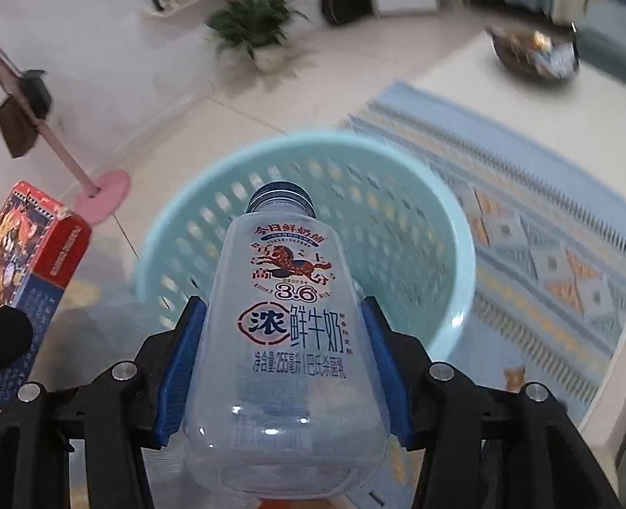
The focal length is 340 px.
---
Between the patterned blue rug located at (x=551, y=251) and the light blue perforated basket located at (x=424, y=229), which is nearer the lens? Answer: the light blue perforated basket
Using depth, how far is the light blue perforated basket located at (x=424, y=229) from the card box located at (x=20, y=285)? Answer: 27.9 centimeters
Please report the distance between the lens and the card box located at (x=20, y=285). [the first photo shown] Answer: 9.1 centimeters
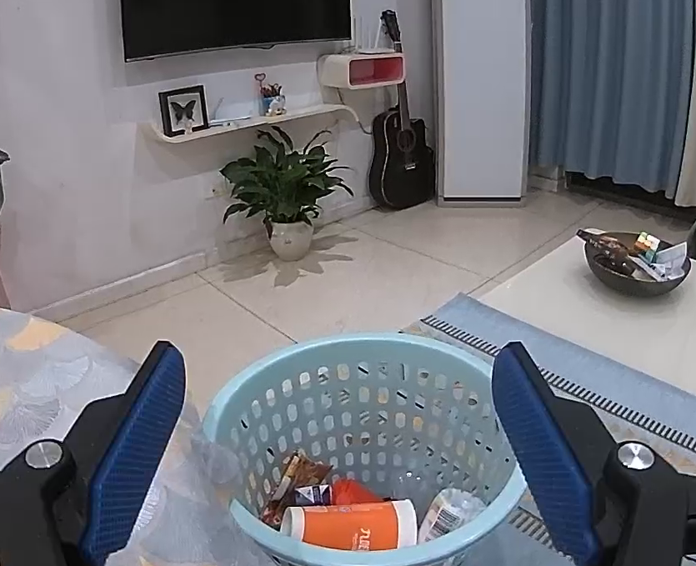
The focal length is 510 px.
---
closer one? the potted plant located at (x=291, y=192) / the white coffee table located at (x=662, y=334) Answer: the white coffee table
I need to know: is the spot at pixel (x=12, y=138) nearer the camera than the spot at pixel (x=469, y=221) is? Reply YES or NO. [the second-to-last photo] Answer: NO
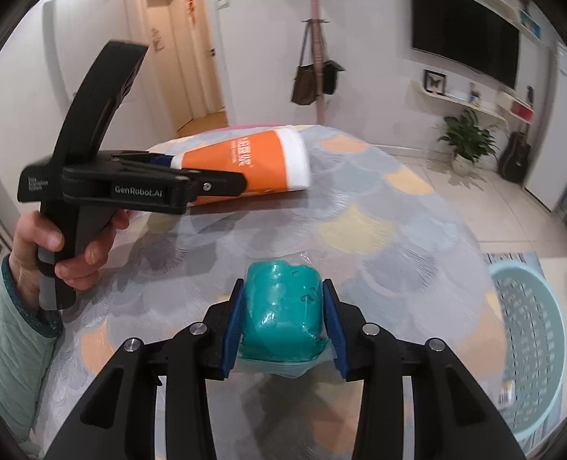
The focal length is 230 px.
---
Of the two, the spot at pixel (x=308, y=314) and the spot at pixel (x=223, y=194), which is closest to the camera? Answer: the spot at pixel (x=308, y=314)
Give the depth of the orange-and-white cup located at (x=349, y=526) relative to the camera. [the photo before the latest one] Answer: 41.6 centimeters
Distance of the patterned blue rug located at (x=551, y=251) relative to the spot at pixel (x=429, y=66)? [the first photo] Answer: 142.1 centimeters
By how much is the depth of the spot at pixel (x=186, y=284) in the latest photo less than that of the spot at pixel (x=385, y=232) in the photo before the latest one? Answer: 222.4 centimeters
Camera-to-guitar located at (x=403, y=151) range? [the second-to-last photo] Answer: 255.1 centimeters
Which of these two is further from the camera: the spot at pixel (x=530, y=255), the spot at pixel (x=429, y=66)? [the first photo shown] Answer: the spot at pixel (x=429, y=66)
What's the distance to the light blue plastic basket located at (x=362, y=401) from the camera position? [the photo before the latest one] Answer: 52.6 centimeters
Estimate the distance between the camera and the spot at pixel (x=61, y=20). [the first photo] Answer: 93.2 centimeters
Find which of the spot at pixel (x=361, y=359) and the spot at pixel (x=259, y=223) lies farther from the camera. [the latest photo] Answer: the spot at pixel (x=259, y=223)
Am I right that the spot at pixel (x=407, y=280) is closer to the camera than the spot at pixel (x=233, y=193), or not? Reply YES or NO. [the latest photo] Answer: YES
